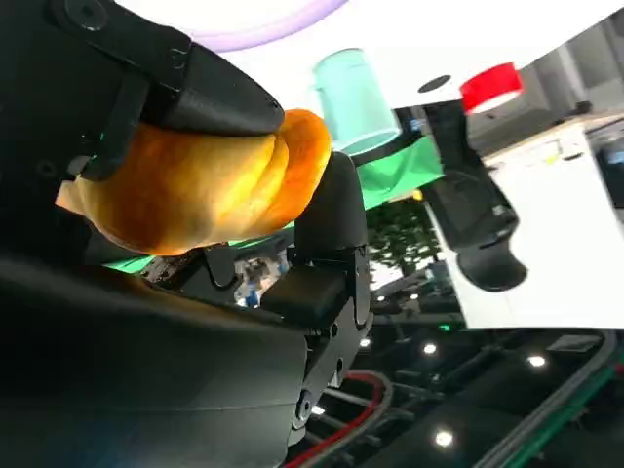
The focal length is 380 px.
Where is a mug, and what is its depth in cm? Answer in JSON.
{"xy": [356, 97], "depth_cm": 38.5}
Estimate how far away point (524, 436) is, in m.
2.79
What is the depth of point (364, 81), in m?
0.39
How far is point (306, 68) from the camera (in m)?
0.41
